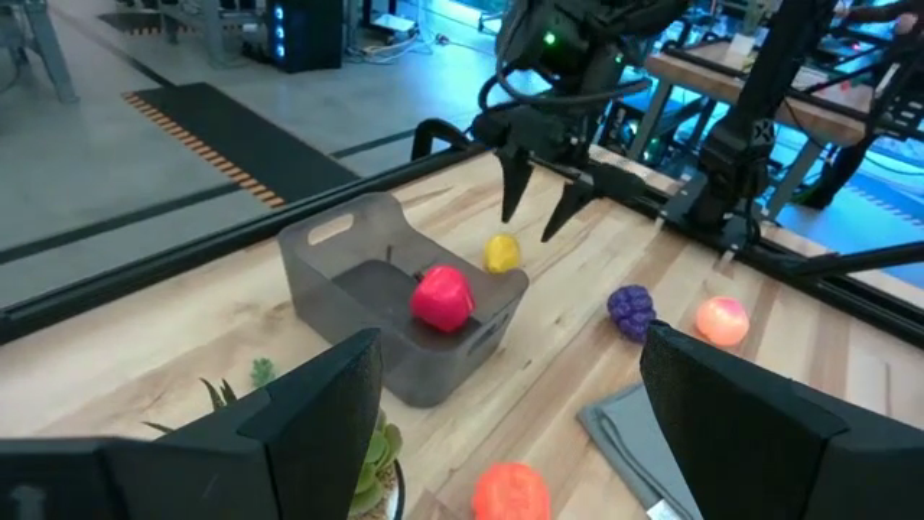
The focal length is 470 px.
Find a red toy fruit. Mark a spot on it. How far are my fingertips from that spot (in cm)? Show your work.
Where the fingertips would meet: pixel (510, 346), depth ≈ 11.0 cm
Red toy fruit: pixel (441, 298), depth ≈ 42.7 cm
Forward = object depth - fingertip depth = 42.7 - 11.0 = 31.7 cm
Right of the fingertips ≈ -3.3 cm
Down from the fingertips ≈ 1.2 cm
Straight-line distance = √(forward² + right² + down²) = √(31.7² + (-3.3)² + 1.2²) = 31.9 cm
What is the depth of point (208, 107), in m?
2.879
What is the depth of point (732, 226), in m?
0.702
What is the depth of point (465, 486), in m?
0.343
